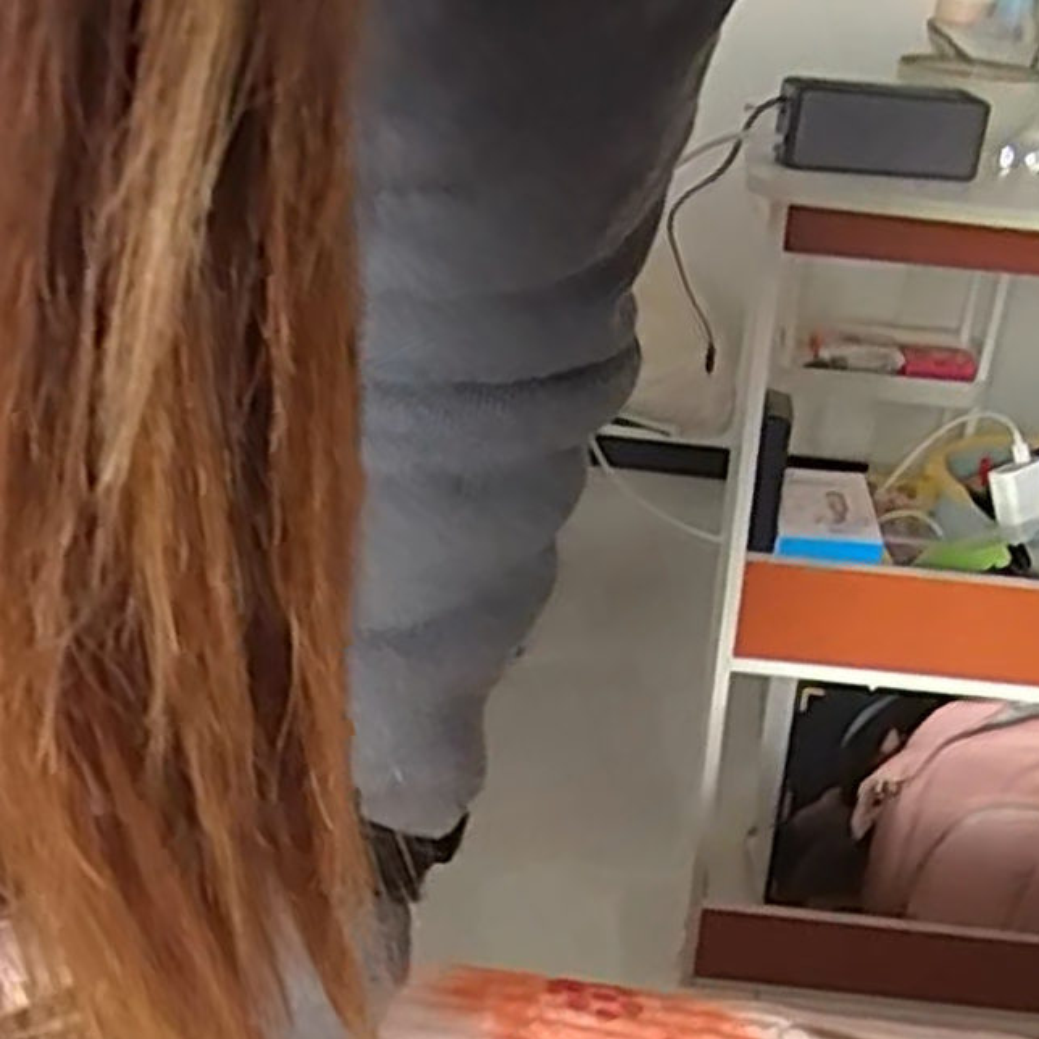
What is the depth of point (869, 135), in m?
0.779
